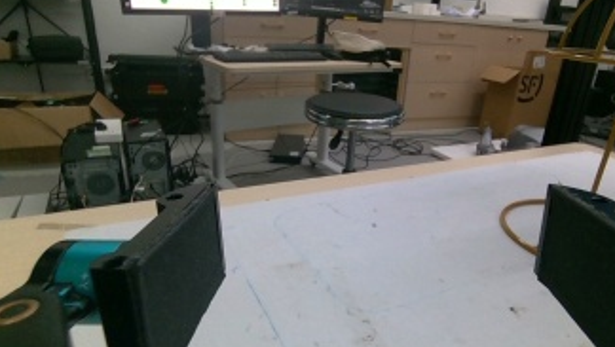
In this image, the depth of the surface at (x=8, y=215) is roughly 1.35 m.
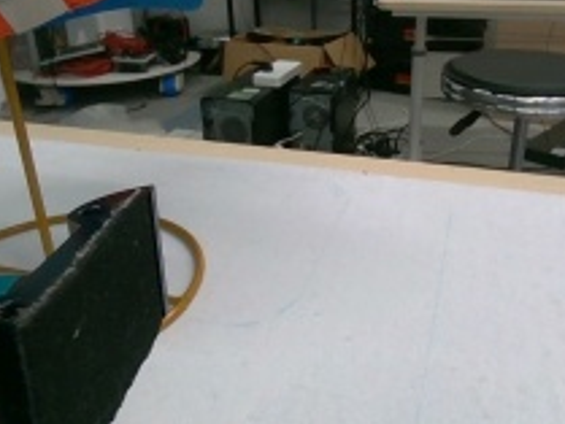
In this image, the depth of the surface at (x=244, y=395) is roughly 0.26 m.
